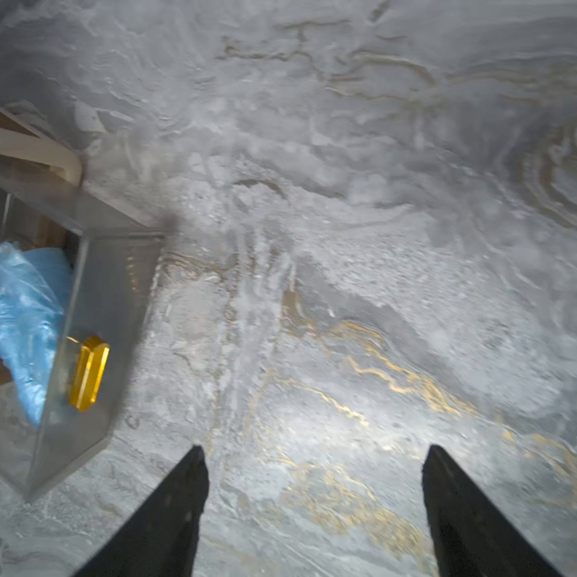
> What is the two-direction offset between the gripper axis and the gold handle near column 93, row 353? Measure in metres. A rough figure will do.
0.14m to the left and 0.04m down
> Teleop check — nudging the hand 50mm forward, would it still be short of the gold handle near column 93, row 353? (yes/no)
yes
